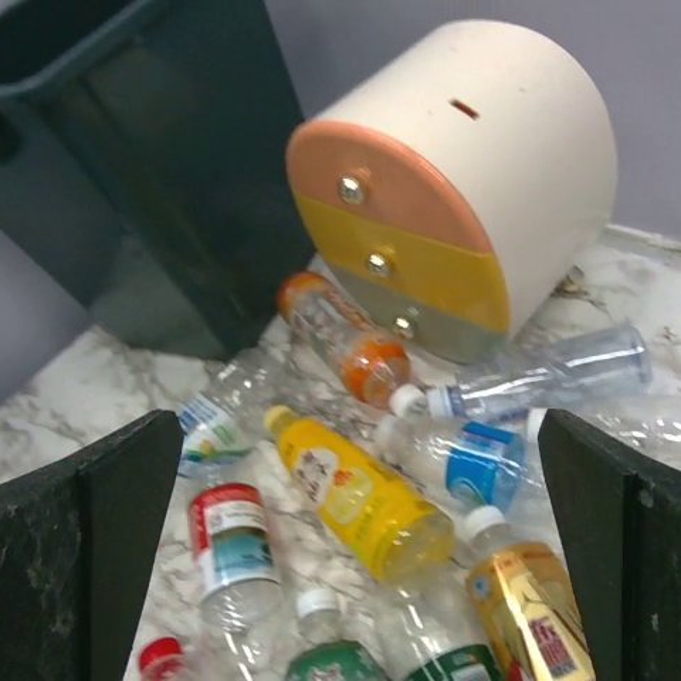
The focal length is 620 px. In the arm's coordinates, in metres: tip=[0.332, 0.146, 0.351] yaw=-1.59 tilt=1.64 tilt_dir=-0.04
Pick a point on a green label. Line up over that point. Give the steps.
Green label: pixel (332, 656)
Going straight down, the gripper lands: below the picture
Offset right in the picture ≈ -0.112 m
Offset up in the picture ≈ 0.038 m
Picture right, in the arm's axes = (cos(yaw), sin(yaw)) = (cos(-1.59), sin(-1.59)) = (-0.019, -1.000)
Picture up, in the arm's axes = (-sin(yaw), cos(yaw)) = (1.000, -0.019)
Move = offset right × picture right + offset up × picture up = -0.112 × (-0.019, -1.000) + 0.038 × (1.000, -0.019) = (0.040, 0.111) m
Target = tip + move = (0.332, 0.146) + (0.040, 0.111) = (0.372, 0.257) m
Distance to move = √(0.040² + 0.111²) = 0.118 m
Lined up before moving (within 0.02 m)? 0.118 ≥ 0.02, so no
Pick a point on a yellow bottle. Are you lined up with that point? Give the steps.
Yellow bottle: pixel (390, 525)
Going straight down, the gripper lands: below the picture
Offset right in the picture ≈ -0.068 m
Offset up in the picture ≈ 0.116 m
Picture right, in the arm's axes = (cos(yaw), sin(yaw)) = (cos(-1.59), sin(-1.59)) = (-0.019, -1.000)
Picture up, in the arm's axes = (-sin(yaw), cos(yaw)) = (1.000, -0.019)
Move = offset right × picture right + offset up × picture up = -0.068 × (-0.019, -1.000) + 0.116 × (1.000, -0.019) = (0.117, 0.066) m
Target = tip + move = (0.332, 0.146) + (0.117, 0.066) = (0.449, 0.212) m
Distance to move = √(0.117² + 0.066²) = 0.134 m
Lined up (within 0.02 m)? 0.134 ≥ 0.02, so no
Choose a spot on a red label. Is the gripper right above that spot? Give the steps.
Red label: pixel (227, 493)
Going straight down, the gripper lands: below the picture
Offset right in the picture ≈ -0.209 m
Offset up in the picture ≈ 0.173 m
Picture right, in the arm's axes = (cos(yaw), sin(yaw)) = (cos(-1.59), sin(-1.59)) = (-0.019, -1.000)
Picture up, in the arm's axes = (-sin(yaw), cos(yaw)) = (1.000, -0.019)
Move = offset right × picture right + offset up × picture up = -0.209 × (-0.019, -1.000) + 0.173 × (1.000, -0.019) = (0.177, 0.206) m
Target = tip + move = (0.332, 0.146) + (0.177, 0.206) = (0.509, 0.352) m
Distance to move = √(0.177² + 0.206²) = 0.272 m
Lined up (within 0.02 m)? 0.272 ≥ 0.02, so no
